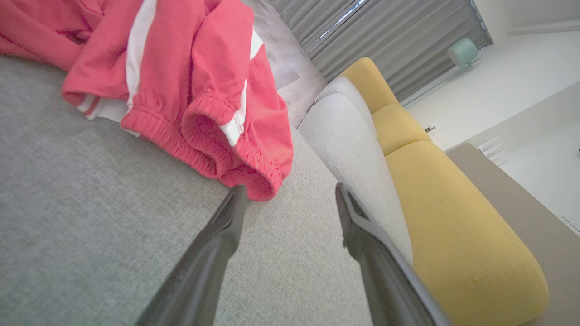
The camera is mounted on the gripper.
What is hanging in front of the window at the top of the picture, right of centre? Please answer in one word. Curtains
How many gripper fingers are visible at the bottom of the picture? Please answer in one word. Two
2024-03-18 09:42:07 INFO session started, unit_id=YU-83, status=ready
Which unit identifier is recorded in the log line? The recorded unit identifier is YU-83.
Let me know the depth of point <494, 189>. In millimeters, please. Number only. 1228
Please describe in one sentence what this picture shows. A red garment with white stripes lies on a grey upholstered surface beside yellow cushions, with two dark gripper fingers visible at the bottom edge.
